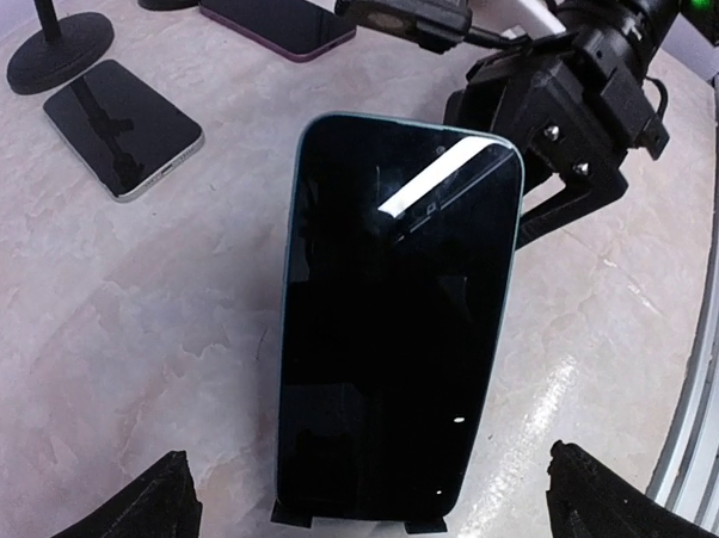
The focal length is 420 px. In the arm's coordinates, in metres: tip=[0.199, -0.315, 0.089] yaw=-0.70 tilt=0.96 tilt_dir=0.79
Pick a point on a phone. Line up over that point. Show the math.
Phone: at (128, 133)
Where the gripper would land: (357, 478)
Error right in the picture ~ -0.146 m
Error up in the picture ~ 0.192 m
Picture right, in the arm's axes = (cos(yaw), sin(yaw)) = (cos(-0.70), sin(-0.70)) = (0.765, -0.644)
Picture up, in the arm's axes = (-sin(yaw), cos(yaw)) = (0.644, 0.765)
Move = error right * picture right + error up * picture up = -0.146 * (0.765, -0.644) + 0.192 * (0.644, 0.765) = (0.012, 0.241) m
Goal = tip + move = (0.199, -0.315) + (0.012, 0.241) = (0.211, -0.074) m
Length of the move = sqrt(0.012**2 + 0.241**2) = 0.241 m
Lined up before the move (within 0.02 m)? 0.241 >= 0.02, so no
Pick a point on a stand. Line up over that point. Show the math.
Stand: at (67, 47)
Where the gripper would land: (357, 478)
Error right in the picture ~ -0.250 m
Error up in the picture ~ 0.302 m
Picture right, in the arm's axes = (cos(yaw), sin(yaw)) = (cos(-0.70), sin(-0.70)) = (0.765, -0.644)
Picture up, in the arm's axes = (-sin(yaw), cos(yaw)) = (0.644, 0.765)
Move = error right * picture right + error up * picture up = -0.250 * (0.765, -0.644) + 0.302 * (0.644, 0.765) = (0.003, 0.392) m
Goal = tip + move = (0.199, -0.315) + (0.003, 0.392) = (0.202, 0.077) m
Length of the move = sqrt(0.003**2 + 0.392**2) = 0.392 m
Lined up before the move (within 0.02 m)? 0.392 >= 0.02, so no
